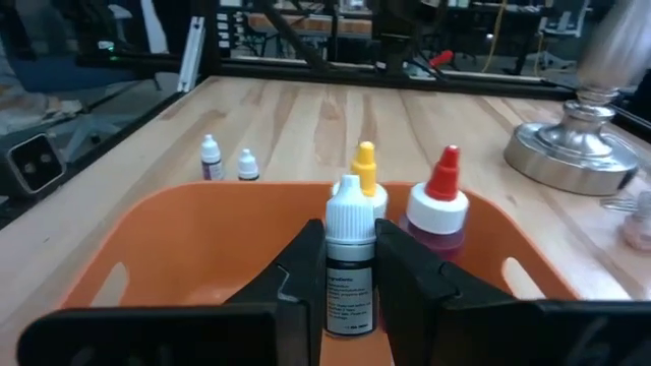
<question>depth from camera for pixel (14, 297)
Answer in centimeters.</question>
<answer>Around 20.9 cm.</answer>
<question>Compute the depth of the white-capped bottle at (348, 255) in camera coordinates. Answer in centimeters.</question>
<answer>It's 9.5 cm away.</answer>
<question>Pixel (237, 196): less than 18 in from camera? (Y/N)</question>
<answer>Y</answer>
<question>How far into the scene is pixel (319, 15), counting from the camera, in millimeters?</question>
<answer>Roughly 1520 mm.</answer>
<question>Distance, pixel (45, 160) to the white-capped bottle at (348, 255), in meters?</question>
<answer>Close to 0.327 m.</answer>
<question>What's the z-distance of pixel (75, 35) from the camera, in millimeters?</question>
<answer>Close to 641 mm.</answer>
